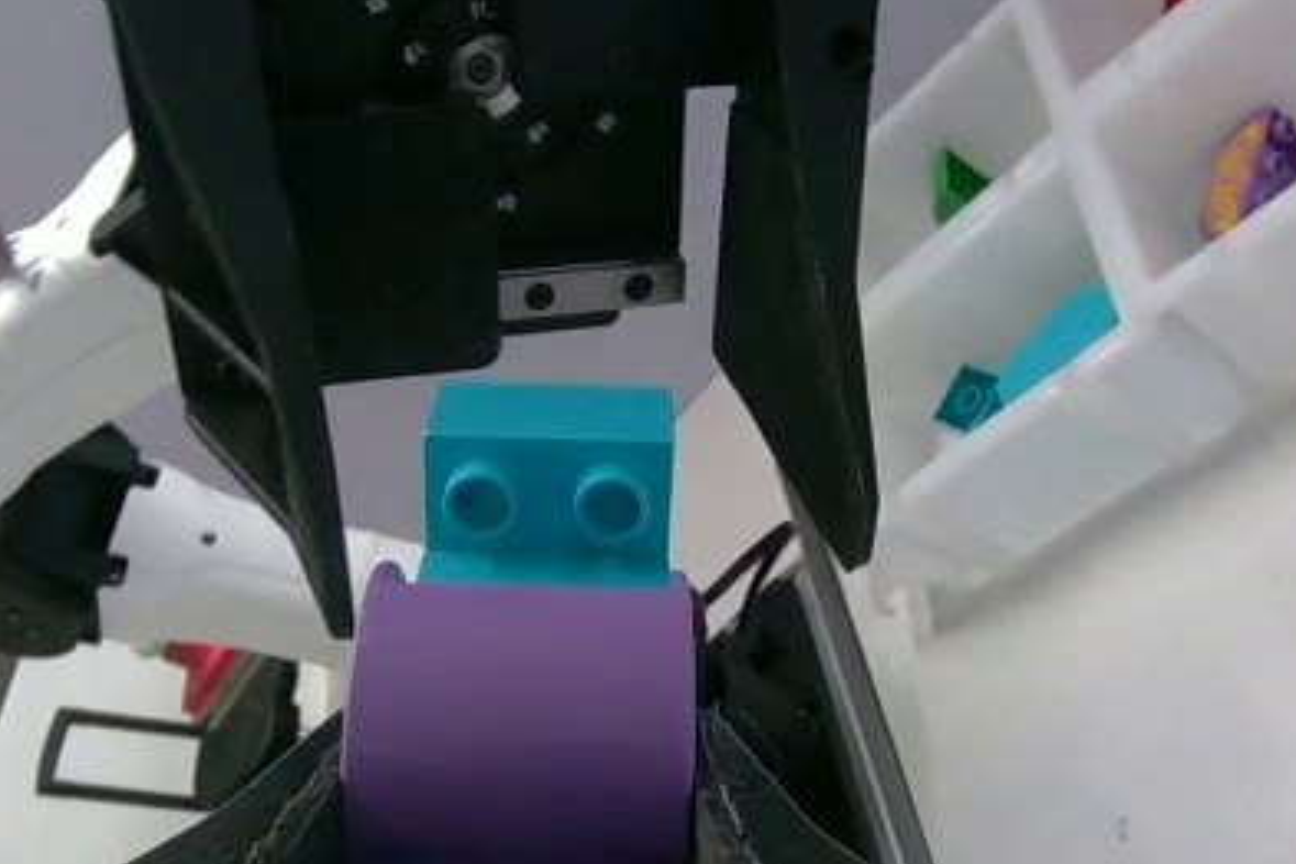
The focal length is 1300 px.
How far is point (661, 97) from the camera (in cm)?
23.5
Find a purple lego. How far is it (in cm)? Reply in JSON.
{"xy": [519, 806], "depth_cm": 11.6}
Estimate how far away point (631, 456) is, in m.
0.135
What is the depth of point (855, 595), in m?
0.660
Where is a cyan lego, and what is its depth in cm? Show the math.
Position in the image: (552, 483)
Edge pixels: (426, 481), (670, 488)
Apparent span = √((670 − 426)² + (488 − 481)²) = 244 px
Real span ≈ 2.6 cm
Depth = focal length × real span / apparent span = 1300 × 2.6 / 244 = 13.9 cm
